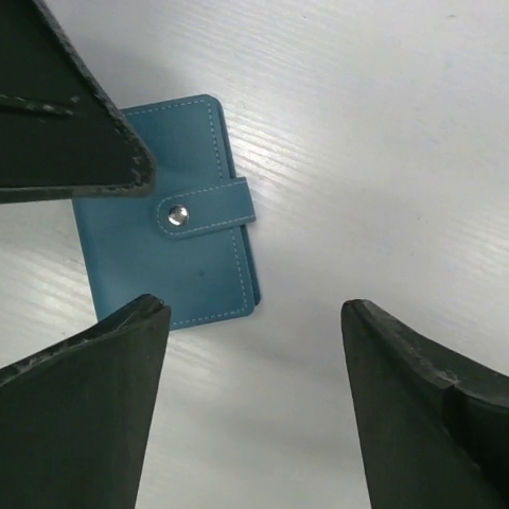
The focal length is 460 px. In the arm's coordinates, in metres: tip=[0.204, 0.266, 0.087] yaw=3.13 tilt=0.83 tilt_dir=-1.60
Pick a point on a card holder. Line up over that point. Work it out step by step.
Card holder: at (167, 239)
Spot straight below the gripper: (253, 285)
Offset right in the image: about -0.039 m
Offset up in the image: about 0.022 m
Image right, in the arm's axes = (cos(yaw), sin(yaw)) = (cos(3.13), sin(3.13)) = (-1.000, 0.012)
Image up, in the arm's axes = (-sin(yaw), cos(yaw)) = (-0.012, -1.000)
Move = offset right * image right + offset up * image up = -0.039 * (-1.000, 0.012) + 0.022 * (-0.012, -1.000) = (0.039, -0.022) m
New position = tip + move = (0.204, 0.266) + (0.039, -0.022) = (0.243, 0.244) m
Distance to move = sqrt(0.039^2 + (-0.022)^2) = 0.045 m
Already lined up (within 0.02 m)? 0.045 >= 0.02, so no
